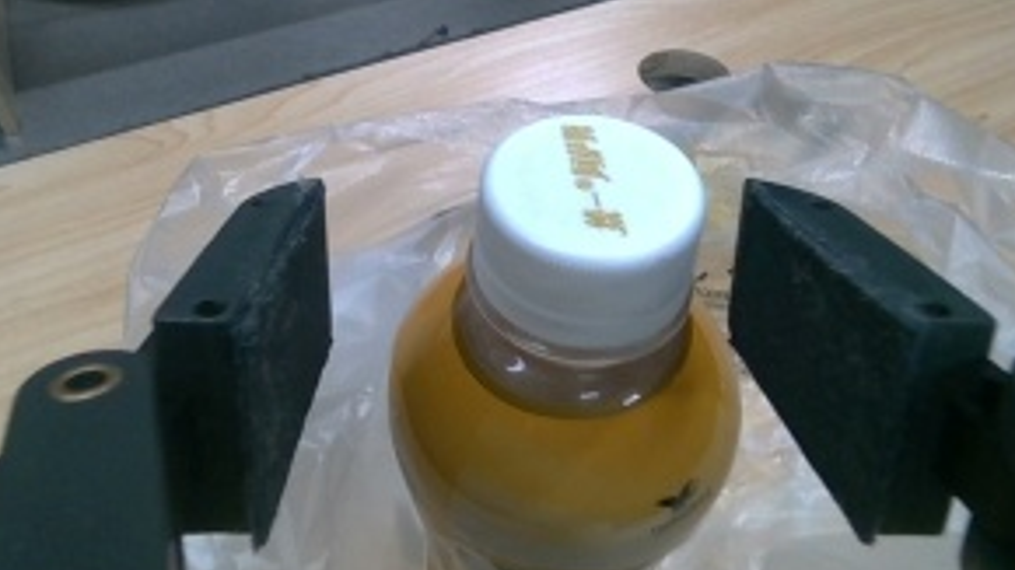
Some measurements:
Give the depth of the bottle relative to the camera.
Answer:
Depth: 4.0 in.
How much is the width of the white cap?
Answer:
Somewhere near 1.1 in.
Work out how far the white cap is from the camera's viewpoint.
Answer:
It's roughly 3.9 in from the lens.
